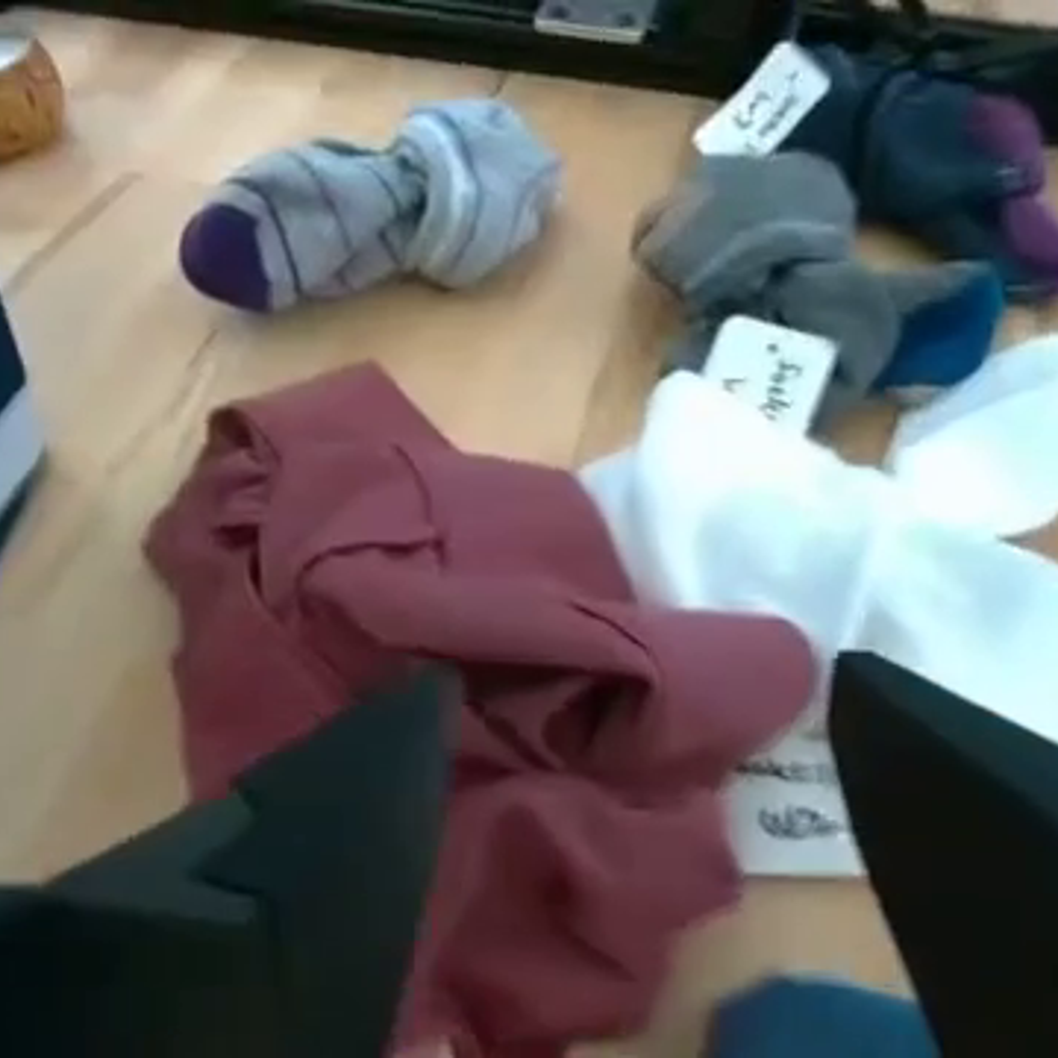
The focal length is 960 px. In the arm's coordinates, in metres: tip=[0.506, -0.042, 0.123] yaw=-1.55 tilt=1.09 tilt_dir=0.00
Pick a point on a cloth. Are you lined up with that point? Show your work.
Cloth: pixel (362, 548)
Spot straight below the gripper: (606, 943)
Gap right in the image ~ -0.051 m
Gap up in the image ~ 0.077 m
Image right, in the arm's axes = (cos(yaw), sin(yaw)) = (cos(-1.55), sin(-1.55)) = (0.021, -1.000)
Image up, in the arm's axes = (-sin(yaw), cos(yaw)) = (1.000, 0.021)
Move = gap right * image right + gap up * image up = -0.051 * (0.021, -1.000) + 0.077 * (1.000, 0.021) = (0.076, 0.053) m
Goal = tip + move = (0.506, -0.042) + (0.076, 0.053) = (0.582, 0.011) m
Distance to move = sqrt(0.076**2 + 0.053**2) = 0.093 m
Lined up (within 0.02 m)? 0.093 >= 0.02, so no
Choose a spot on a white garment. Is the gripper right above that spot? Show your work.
White garment: pixel (762, 527)
Spot straight below the gripper: (606, 943)
Gap right in the image ~ 0.042 m
Gap up in the image ~ 0.101 m
Image right, in the arm's axes = (cos(yaw), sin(yaw)) = (cos(-1.55), sin(-1.55)) = (0.021, -1.000)
Image up, in the arm's axes = (-sin(yaw), cos(yaw)) = (1.000, 0.021)
Move = gap right * image right + gap up * image up = 0.042 * (0.021, -1.000) + 0.101 * (1.000, 0.021) = (0.102, -0.040) m
Goal = tip + move = (0.506, -0.042) + (0.102, -0.040) = (0.608, -0.082) m
Distance to move = sqrt(0.102**2 + (-0.040)**2) = 0.110 m
Lined up (within 0.02 m)? 0.110 >= 0.02, so no
